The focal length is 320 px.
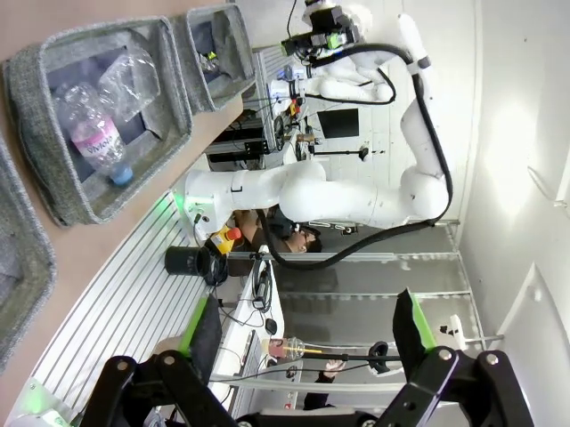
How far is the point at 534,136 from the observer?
6.095 feet

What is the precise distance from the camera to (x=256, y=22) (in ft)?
9.735

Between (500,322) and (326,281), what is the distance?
1898 millimetres

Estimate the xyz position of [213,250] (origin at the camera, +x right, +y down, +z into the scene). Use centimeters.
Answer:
(-24.8, 10.4, 104.8)

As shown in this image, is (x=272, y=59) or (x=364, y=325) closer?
(x=272, y=59)

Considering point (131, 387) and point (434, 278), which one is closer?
point (131, 387)

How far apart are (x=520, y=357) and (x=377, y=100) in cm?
224.2

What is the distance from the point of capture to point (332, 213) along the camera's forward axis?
30.84 inches

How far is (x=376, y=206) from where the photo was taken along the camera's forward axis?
0.755 meters

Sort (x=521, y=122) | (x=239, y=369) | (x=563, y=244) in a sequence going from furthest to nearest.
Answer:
(x=521, y=122) > (x=563, y=244) > (x=239, y=369)

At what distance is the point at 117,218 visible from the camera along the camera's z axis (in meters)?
0.449

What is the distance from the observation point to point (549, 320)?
161.4 cm

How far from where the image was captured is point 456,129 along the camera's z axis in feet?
10.280

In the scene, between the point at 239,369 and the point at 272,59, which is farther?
the point at 272,59

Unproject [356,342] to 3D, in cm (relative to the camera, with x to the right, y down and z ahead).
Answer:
(65.0, 116.7, 286.8)

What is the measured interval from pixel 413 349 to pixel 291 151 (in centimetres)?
214.6

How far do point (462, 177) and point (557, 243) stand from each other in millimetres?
1951

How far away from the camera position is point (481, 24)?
244.2 cm

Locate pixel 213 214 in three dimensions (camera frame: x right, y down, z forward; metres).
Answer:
(-0.217, -0.012, 0.921)

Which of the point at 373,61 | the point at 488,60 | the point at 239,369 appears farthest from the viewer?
the point at 488,60

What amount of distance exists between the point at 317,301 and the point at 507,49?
3.106m

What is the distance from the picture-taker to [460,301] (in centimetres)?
297.9

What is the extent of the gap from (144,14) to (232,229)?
721mm
